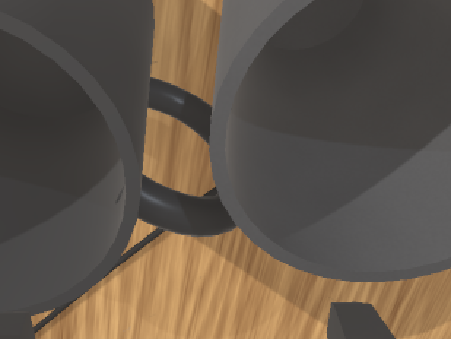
Estimate the distance that separates the surface at (128, 199) and the cup at pixel (397, 92). Give it in mm. Use a full sentence. Between the surface at (128, 199) and the cup at pixel (397, 92), the distance is 89mm.
I want to know how far the surface at (444, 115) is from the surface at (7, 75). Give it in mm. Use a full sentence. distance from the surface at (444, 115) to the surface at (7, 75) is roughly 143mm
From the camera's point of view, is the surface at (386, 136) or the surface at (128, 199) farther away? Use a full sentence. Between the surface at (128, 199) and the surface at (386, 136), the more distant from the lens is the surface at (386, 136).
What depth does the camera see the cup at pixel (397, 92) at? Give it in mm. Use a full sentence. The range from the camera to the cup at pixel (397, 92) is 168mm.
Who's farther from the camera here, the surface at (7, 75) or the surface at (444, 115)? Use a full sentence. Seen from the camera, of the surface at (7, 75) and the surface at (444, 115) the further one is the surface at (7, 75).
